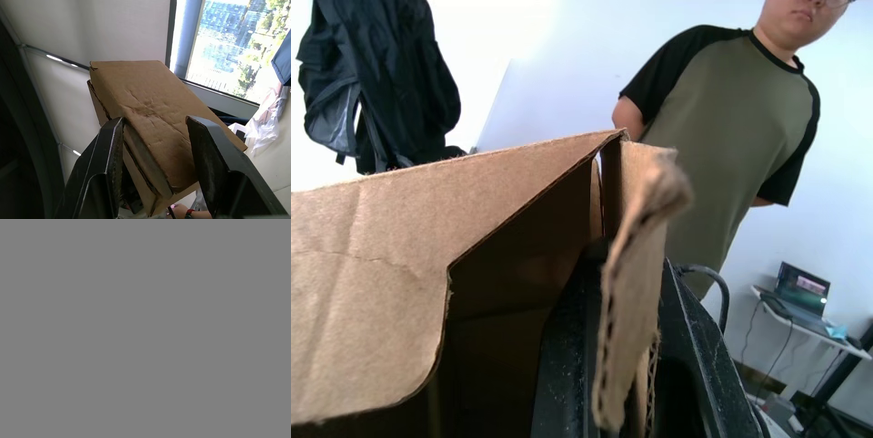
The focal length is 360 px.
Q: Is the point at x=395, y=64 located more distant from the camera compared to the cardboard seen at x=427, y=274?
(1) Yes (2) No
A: (1)
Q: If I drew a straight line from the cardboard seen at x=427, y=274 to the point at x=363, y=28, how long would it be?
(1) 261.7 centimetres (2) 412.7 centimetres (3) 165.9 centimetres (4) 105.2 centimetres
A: (4)
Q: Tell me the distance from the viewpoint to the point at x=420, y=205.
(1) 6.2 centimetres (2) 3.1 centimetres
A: (1)
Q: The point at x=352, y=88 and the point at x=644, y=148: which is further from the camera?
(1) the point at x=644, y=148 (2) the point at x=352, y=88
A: (2)
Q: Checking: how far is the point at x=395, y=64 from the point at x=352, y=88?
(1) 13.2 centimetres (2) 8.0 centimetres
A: (1)
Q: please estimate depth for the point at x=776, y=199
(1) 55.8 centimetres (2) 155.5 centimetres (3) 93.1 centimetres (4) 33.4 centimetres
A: (3)
